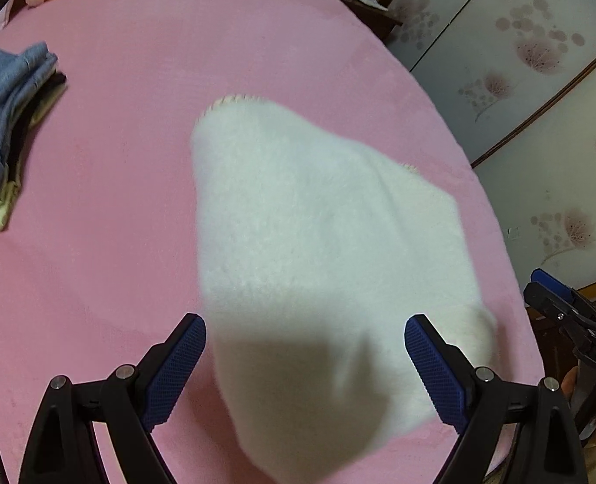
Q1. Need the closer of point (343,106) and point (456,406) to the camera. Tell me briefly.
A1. From the camera's viewpoint, the closer of point (343,106) and point (456,406) is point (456,406).

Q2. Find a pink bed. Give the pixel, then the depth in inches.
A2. (130,254), 7.6 in

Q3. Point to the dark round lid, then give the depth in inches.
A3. This photo doesn't show any dark round lid.

